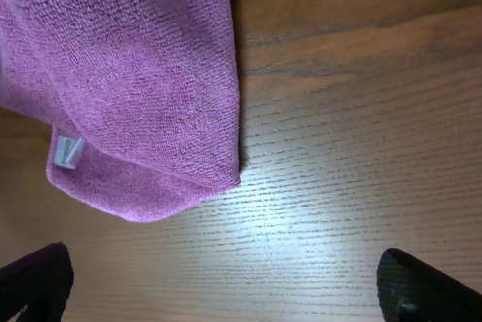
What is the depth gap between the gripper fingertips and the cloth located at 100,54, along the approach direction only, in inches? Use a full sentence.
Depth-wise, along the approach, the cloth located at 100,54 lies in front of the fingers by 3.4 in.
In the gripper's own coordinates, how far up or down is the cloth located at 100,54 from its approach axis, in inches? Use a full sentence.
The TCP, moving up or down in the end effector's frame to center on the cloth located at 100,54, needs to go 2.0 in up.
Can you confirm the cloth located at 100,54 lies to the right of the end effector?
no
